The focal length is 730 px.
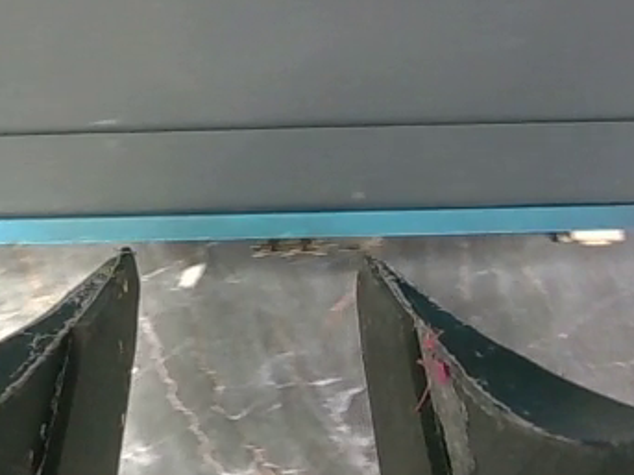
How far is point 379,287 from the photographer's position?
0.132 m

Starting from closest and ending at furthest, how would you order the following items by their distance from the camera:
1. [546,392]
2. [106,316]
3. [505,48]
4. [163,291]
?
[546,392]
[106,316]
[505,48]
[163,291]

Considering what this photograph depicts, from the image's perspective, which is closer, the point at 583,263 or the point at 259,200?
the point at 259,200

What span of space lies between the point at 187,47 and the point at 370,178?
42 millimetres

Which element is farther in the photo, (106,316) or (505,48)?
(505,48)

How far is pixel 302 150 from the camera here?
0.135 meters

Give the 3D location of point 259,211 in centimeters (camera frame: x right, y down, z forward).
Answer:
(-1.1, -0.5, 13.5)

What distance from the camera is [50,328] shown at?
0.106m

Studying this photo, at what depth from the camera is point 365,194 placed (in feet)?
0.450

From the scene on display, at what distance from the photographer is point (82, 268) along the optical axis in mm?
175

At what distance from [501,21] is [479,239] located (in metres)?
0.062

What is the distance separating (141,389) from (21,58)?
87mm

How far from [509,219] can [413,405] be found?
0.050 m

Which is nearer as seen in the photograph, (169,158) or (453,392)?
(453,392)

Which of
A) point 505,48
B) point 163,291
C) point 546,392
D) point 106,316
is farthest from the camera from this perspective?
point 163,291

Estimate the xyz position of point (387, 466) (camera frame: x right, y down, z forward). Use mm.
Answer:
(12, 38, 126)

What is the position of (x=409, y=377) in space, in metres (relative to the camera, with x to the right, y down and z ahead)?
(0.013, 0.020, 0.106)

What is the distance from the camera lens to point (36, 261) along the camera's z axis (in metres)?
0.174

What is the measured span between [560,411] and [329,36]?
0.081 meters

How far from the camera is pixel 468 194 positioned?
0.456 feet

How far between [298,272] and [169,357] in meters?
0.038

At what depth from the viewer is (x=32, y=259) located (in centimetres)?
17.4

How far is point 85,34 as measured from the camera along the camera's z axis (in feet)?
0.425
